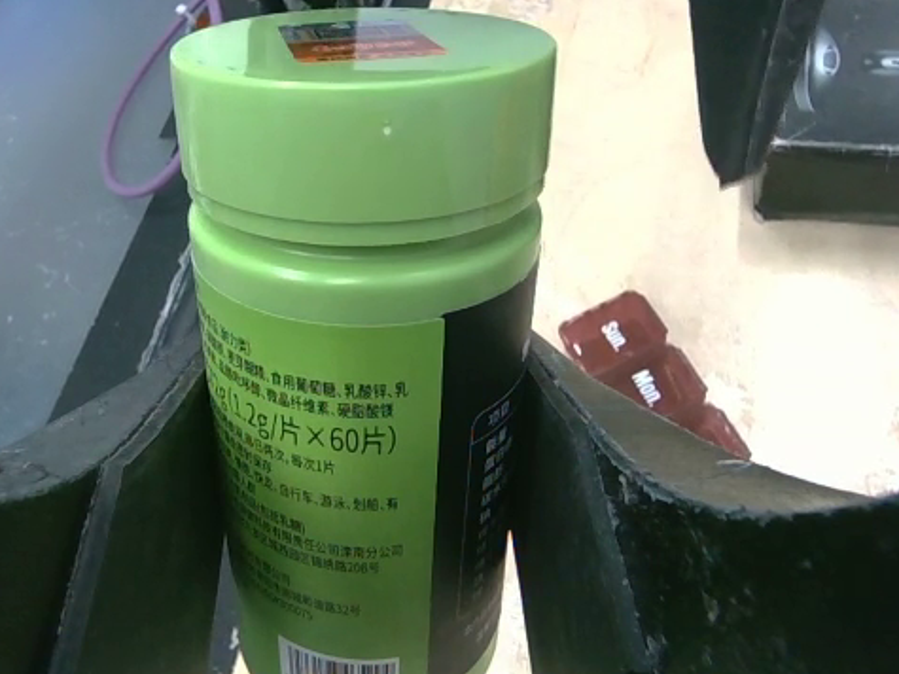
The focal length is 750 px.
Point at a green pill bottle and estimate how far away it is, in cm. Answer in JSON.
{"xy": [364, 146], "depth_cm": 7.6}
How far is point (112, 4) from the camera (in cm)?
62.8
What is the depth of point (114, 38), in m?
0.598
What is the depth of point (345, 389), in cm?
8.9
